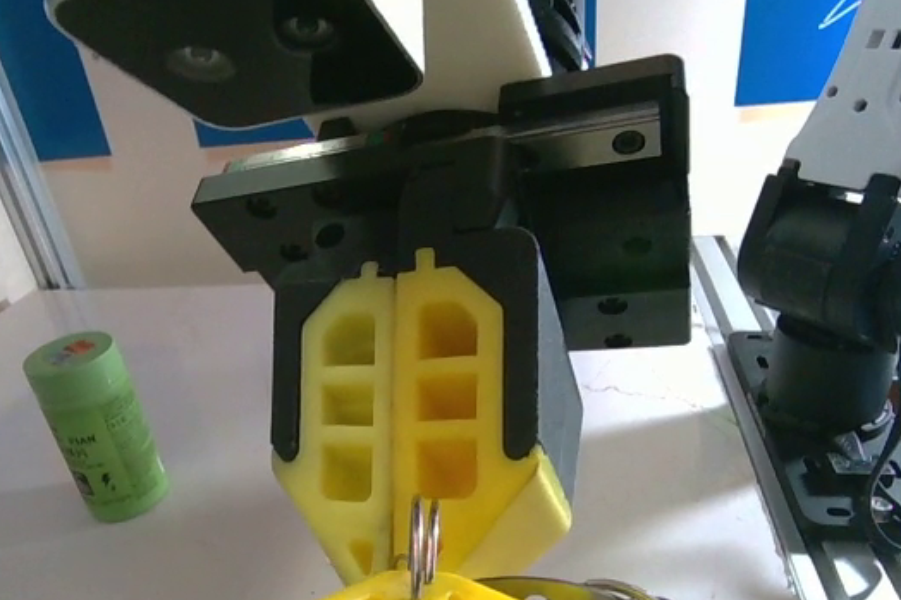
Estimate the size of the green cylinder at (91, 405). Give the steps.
Real size ≈ 11.4 cm
Endpoints: (60, 337), (140, 512)
Size in the image = √((140 − 60)² + (512 − 337)²) = 192 px
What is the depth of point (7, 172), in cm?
76.6
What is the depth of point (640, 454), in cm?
40.4
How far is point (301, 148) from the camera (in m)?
0.14
